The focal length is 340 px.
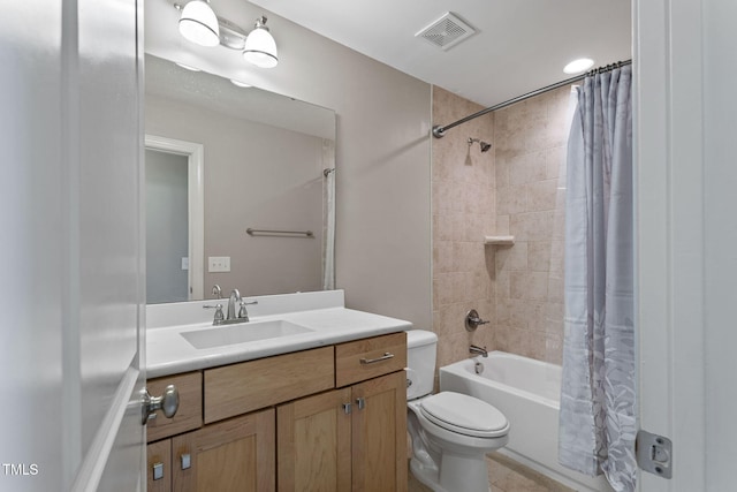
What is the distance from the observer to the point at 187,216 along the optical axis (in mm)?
1422

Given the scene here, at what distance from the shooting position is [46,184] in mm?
228

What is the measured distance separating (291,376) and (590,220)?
1.56 meters

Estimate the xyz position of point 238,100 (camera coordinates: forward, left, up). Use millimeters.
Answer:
(1562, 600, 672)

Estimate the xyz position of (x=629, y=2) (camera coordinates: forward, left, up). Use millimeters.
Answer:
(1623, -1256, 1170)

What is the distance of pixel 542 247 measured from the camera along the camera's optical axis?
8.17 feet

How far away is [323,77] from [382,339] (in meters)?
1.41

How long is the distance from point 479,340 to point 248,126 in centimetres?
218

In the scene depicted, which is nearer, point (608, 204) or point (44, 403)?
point (44, 403)

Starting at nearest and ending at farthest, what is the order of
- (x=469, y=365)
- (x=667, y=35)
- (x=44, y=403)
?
1. (x=44, y=403)
2. (x=667, y=35)
3. (x=469, y=365)

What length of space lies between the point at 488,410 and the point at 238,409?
1.26 meters

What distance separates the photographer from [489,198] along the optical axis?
2.75 m

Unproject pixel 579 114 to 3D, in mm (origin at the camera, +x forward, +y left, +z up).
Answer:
(1725, -1082, 672)

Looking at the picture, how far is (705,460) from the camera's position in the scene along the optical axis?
43 centimetres

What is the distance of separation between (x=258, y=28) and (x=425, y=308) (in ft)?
5.93

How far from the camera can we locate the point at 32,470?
0.66 ft

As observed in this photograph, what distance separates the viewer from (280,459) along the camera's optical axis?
3.51 ft

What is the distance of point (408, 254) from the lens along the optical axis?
2184mm

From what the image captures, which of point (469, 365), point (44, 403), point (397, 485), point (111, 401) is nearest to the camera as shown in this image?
point (44, 403)

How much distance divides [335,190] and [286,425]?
118cm

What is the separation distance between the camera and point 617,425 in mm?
1504

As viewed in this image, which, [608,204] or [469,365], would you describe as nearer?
[608,204]

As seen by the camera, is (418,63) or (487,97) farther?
(487,97)
